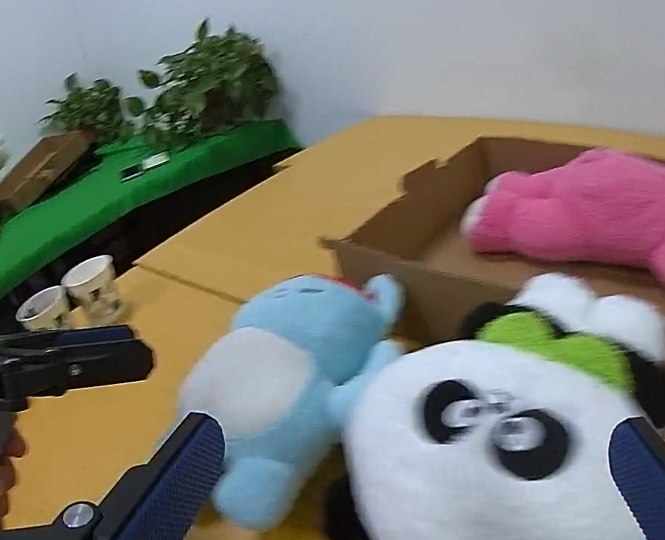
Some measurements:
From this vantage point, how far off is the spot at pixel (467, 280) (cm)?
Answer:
31.0
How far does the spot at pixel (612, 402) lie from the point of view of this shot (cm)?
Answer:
16.6
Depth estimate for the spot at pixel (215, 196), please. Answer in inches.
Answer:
51.4
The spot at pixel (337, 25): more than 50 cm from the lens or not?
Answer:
yep
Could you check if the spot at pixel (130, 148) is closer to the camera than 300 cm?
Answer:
yep
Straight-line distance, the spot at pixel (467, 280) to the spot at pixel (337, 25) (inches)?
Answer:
41.7
